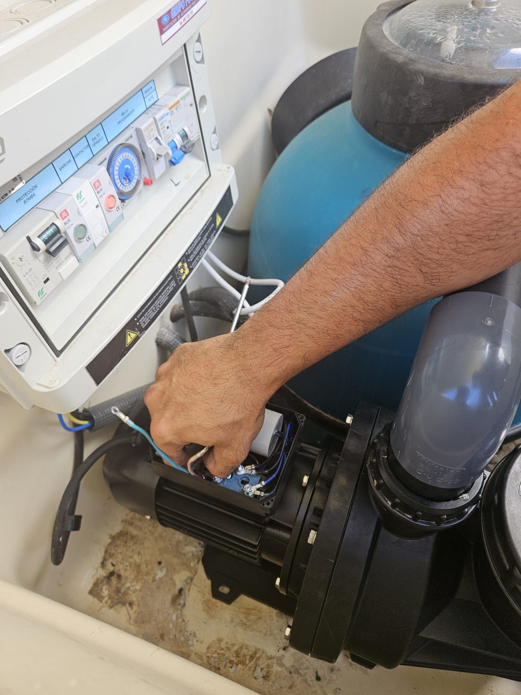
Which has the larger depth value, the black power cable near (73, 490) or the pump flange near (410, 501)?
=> The black power cable is the more distant one.
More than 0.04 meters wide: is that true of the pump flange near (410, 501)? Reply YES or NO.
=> YES
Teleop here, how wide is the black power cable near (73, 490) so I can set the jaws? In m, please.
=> I'd estimate 0.015 meters.
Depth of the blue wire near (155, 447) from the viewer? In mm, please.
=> 638 millimeters or so.
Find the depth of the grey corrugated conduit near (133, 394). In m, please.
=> About 0.755 meters.
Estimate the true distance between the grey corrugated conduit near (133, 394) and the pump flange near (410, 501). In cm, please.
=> 38.7 centimeters or so.
